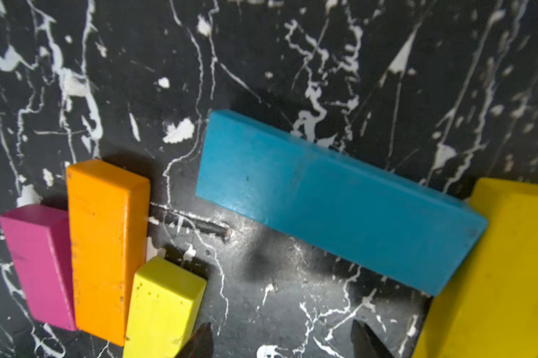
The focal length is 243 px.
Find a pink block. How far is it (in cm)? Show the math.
Location: (41, 266)
Edge pixels: (32, 204), (42, 321)
Size in pixels = √((42 − 32)² + (321 − 204)²) = 117 px
Physical size ≈ 6.2 cm
Depth = focal length × physical size / size in pixels = 243 × 6.2 / 117 = 12.9 cm
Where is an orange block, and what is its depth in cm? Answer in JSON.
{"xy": [106, 247], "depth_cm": 10.6}
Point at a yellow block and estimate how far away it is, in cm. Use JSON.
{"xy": [510, 288], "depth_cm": 7.4}
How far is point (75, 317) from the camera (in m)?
0.127
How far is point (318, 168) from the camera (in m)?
0.075
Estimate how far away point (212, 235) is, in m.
0.109
